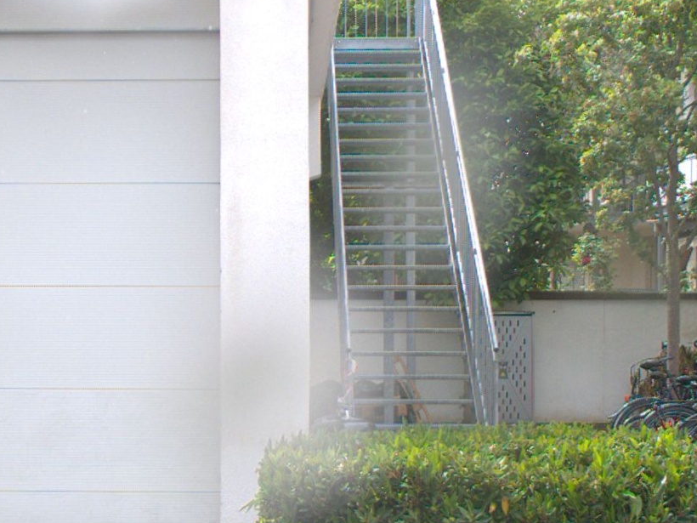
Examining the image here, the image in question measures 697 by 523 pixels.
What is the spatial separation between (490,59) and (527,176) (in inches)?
64.7

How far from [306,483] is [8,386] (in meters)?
3.22

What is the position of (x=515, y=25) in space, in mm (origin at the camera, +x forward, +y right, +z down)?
(20032, 2363, -3186)

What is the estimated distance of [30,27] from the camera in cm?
839

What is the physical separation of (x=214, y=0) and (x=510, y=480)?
3917 millimetres

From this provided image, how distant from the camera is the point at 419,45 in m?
16.2

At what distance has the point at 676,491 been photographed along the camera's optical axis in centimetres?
591

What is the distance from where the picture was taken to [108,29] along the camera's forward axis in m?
8.41

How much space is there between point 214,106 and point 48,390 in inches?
77.7

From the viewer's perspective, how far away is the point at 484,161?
1825 centimetres

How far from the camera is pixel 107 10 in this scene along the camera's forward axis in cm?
845

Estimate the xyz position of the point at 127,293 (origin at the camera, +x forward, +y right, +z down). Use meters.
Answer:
(8.45, -1.37, 0.19)

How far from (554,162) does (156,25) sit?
11.6 metres

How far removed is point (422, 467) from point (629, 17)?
8844 millimetres

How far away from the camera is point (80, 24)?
27.5ft

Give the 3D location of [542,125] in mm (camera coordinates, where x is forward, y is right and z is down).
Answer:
(20336, 2797, -1873)

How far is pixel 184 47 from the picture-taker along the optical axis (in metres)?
8.55

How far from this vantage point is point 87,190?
845 cm
